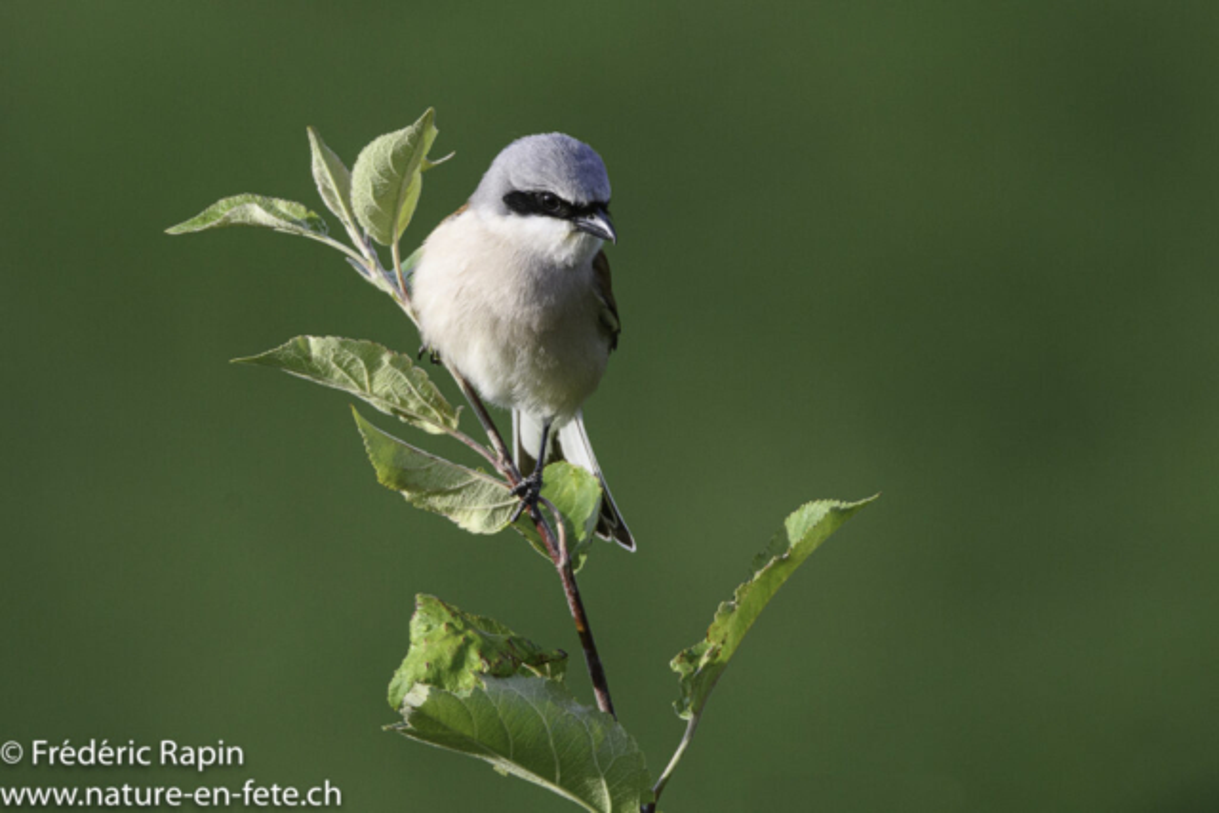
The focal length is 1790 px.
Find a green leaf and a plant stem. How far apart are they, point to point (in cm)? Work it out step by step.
Green leaf: at (364, 377), depth ≈ 44.0 cm
Plant stem: at (534, 515), depth ≈ 44.3 cm
Gap in the image plane ≈ 5.4 cm
Depth gap = 44.3 - 44.0 = 0.3 cm
Distance = √(gap in the image plane² + depth gap²) = √(5.4² + 0.3²) = 5.4 cm
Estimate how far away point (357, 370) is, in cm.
43.9
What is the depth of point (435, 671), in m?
0.396
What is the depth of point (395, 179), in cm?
45.1
